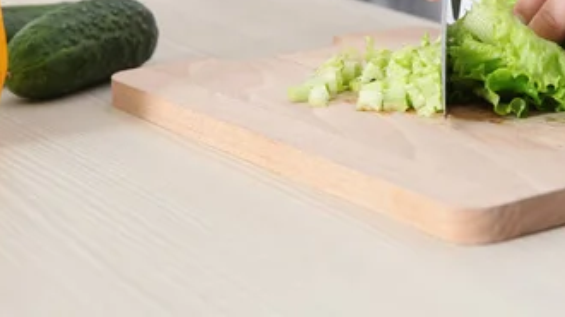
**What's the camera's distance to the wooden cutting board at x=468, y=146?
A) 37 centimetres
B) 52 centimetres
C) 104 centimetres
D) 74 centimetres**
C

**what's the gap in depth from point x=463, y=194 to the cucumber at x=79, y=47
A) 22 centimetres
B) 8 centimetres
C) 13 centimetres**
A

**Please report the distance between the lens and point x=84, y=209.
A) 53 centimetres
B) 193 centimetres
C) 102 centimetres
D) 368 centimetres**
C

